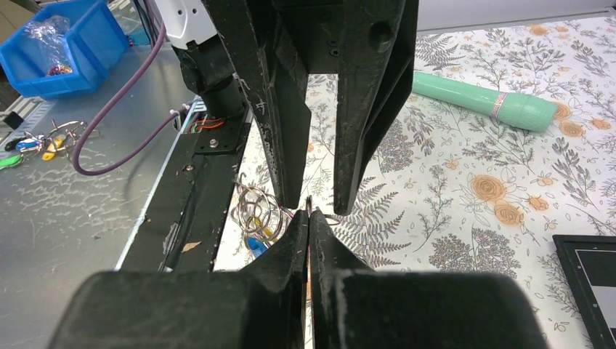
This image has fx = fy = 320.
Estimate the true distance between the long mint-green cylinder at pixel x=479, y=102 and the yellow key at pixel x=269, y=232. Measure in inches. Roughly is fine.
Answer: 14 inches
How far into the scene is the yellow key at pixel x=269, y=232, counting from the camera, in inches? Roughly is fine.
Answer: 15 inches
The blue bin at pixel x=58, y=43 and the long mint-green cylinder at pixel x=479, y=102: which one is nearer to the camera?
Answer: The long mint-green cylinder
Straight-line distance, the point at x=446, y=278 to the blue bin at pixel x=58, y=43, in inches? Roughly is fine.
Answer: 33 inches
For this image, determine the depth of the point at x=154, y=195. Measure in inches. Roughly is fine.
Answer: 18 inches
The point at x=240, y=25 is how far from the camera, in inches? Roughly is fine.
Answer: 5 inches
